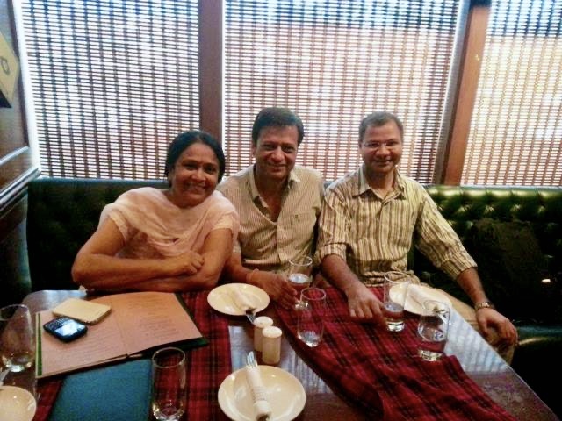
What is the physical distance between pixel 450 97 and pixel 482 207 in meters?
0.73

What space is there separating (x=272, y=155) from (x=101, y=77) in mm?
1226

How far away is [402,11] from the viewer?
7.93 ft

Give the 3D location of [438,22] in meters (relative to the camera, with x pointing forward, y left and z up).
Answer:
(2.46, -0.96, 1.15)

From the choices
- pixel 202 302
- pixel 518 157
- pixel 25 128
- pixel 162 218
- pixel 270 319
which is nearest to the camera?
pixel 270 319

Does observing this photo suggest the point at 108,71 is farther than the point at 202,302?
Yes

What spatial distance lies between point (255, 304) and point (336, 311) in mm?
274

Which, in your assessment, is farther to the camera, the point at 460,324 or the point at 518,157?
the point at 518,157

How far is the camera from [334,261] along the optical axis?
73.4 inches

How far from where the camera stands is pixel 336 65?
2469mm

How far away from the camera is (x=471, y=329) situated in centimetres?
130

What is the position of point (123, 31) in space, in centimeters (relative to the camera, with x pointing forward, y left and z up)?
(230, 90, 102)

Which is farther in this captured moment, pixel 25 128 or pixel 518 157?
pixel 518 157

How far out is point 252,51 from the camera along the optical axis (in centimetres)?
240

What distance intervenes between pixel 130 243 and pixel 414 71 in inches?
77.4

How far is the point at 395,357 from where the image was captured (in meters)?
1.11

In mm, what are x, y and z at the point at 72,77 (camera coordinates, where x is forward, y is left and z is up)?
(2346, 1215, 775)

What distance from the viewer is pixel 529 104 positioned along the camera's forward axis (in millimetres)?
2650

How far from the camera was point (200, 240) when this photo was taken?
169 cm

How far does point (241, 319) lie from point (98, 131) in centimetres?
174

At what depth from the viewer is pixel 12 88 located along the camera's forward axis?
1.87 metres

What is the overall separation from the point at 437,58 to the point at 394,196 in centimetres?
108

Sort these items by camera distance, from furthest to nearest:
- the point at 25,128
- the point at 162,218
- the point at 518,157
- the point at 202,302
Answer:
the point at 518,157 → the point at 25,128 → the point at 162,218 → the point at 202,302
